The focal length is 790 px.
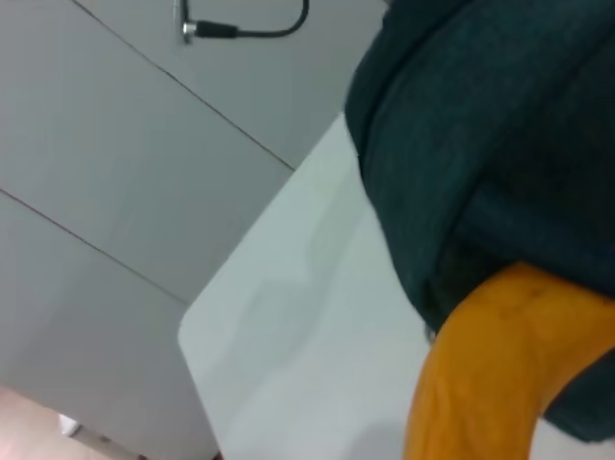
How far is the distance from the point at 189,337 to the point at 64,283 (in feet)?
2.186

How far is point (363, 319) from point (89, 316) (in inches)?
37.56

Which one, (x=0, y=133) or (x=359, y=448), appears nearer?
(x=359, y=448)

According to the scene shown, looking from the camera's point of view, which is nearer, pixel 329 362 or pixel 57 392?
pixel 329 362

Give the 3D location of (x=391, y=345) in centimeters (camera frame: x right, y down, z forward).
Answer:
(5.5, 7.6, 52.6)

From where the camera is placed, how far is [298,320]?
641mm

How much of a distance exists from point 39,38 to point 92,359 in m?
0.606

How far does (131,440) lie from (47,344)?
0.313 meters

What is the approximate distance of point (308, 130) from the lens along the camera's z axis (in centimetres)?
144.3

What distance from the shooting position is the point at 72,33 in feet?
3.854

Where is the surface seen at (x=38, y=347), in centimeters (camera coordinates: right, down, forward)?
(-47.9, 21.1, 140.7)

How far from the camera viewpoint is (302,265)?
68.8 cm

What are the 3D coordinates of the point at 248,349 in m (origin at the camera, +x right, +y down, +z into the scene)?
(-0.050, 0.102, 0.675)

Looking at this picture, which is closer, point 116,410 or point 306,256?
point 306,256

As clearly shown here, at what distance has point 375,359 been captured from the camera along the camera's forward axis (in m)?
0.529

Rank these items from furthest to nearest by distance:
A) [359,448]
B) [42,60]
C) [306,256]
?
1. [42,60]
2. [306,256]
3. [359,448]

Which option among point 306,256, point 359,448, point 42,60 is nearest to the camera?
point 359,448

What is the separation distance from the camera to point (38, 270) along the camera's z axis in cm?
133.3

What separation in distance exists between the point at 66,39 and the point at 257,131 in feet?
1.184

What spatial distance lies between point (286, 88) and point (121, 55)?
29.2cm

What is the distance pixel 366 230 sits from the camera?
2.118ft

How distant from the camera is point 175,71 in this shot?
126.4 cm

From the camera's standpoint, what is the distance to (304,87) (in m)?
1.377
